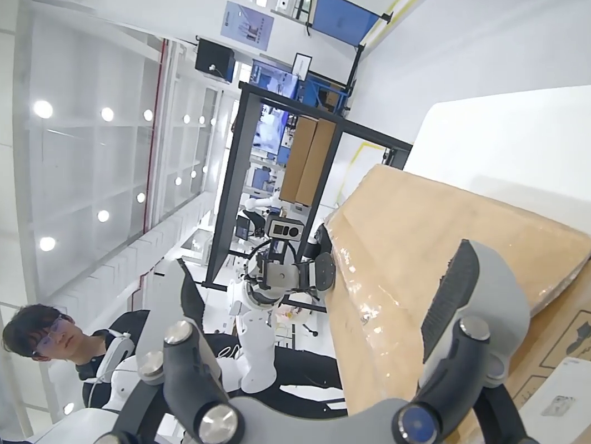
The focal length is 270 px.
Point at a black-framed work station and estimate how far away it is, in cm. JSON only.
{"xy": [253, 97], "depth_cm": 90.6}
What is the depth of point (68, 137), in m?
3.139
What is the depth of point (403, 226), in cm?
25.5
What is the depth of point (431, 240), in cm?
20.5
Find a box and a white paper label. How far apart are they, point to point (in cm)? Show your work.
Box: pixel (305, 126), depth ≈ 92.5 cm
White paper label: pixel (579, 390), depth ≈ 13.3 cm
Gap across the image ≈ 48.7 cm
Depth gap = 92.5 - 13.3 = 79.2 cm
Distance = sqrt(gap across the image^2 + depth gap^2) = sqrt(48.7^2 + 79.2^2) = 93.0 cm
